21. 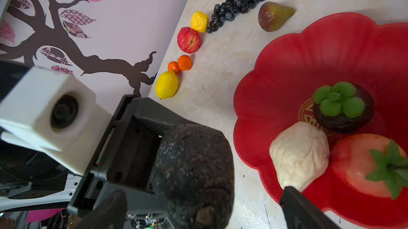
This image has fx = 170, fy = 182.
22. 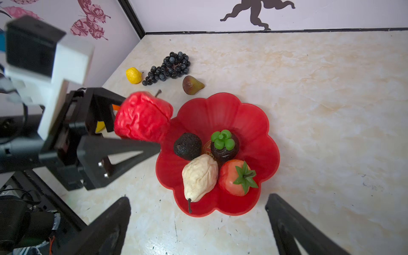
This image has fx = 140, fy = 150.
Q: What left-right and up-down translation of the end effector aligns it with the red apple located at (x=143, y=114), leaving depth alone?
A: Move the gripper 6.7 centimetres left and 2.0 centimetres up.
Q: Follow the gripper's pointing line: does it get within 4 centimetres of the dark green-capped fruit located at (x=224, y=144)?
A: No.
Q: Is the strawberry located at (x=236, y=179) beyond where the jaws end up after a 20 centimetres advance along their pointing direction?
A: No.
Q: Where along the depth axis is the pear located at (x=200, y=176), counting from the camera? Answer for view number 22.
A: It's roughly 26.0 centimetres from the lens.
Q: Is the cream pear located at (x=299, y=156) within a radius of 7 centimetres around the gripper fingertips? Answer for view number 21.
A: No.
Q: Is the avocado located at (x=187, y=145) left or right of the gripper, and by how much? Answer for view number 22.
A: That's 2.5 centimetres left.
